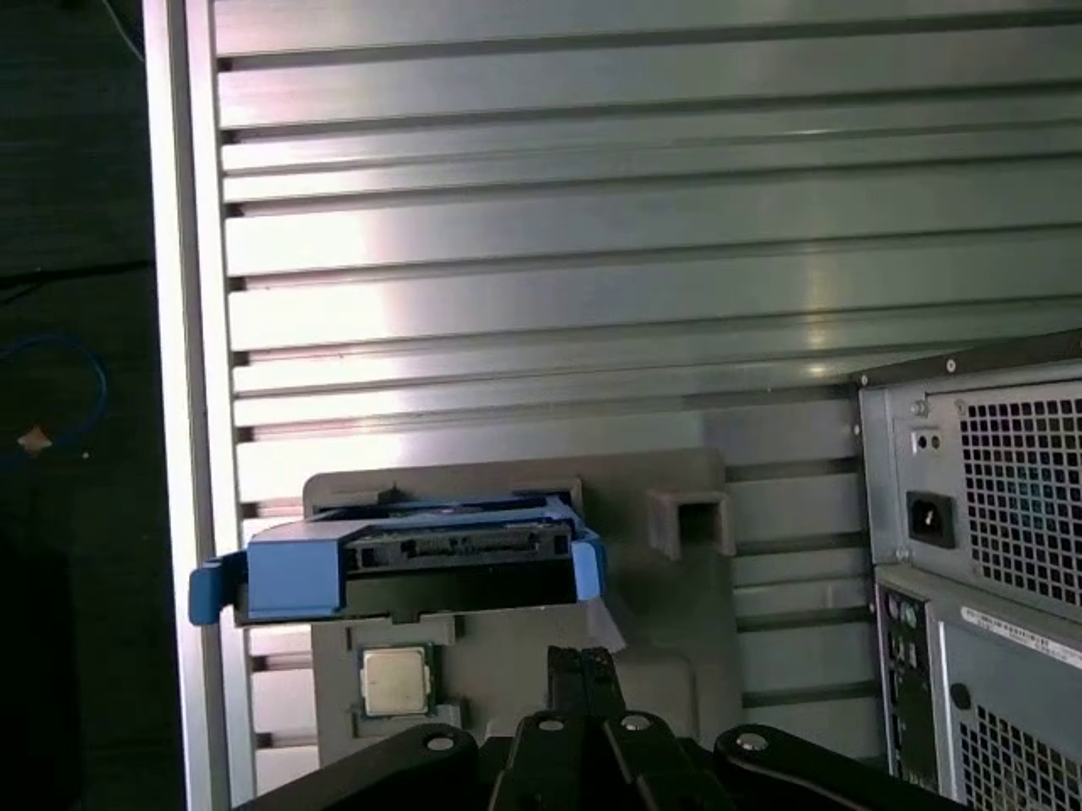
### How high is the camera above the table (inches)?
about 13.9 inches

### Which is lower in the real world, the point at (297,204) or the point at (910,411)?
the point at (297,204)

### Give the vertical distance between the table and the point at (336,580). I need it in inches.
about 6.3 inches

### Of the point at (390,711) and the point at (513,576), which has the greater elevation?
the point at (513,576)

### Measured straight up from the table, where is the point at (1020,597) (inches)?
about 3.8 inches

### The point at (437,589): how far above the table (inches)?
about 6.1 inches

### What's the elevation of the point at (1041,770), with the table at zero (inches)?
about 4.5 inches

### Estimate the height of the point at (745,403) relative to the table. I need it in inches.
about 0.0 inches

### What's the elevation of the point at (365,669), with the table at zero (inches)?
about 0.8 inches

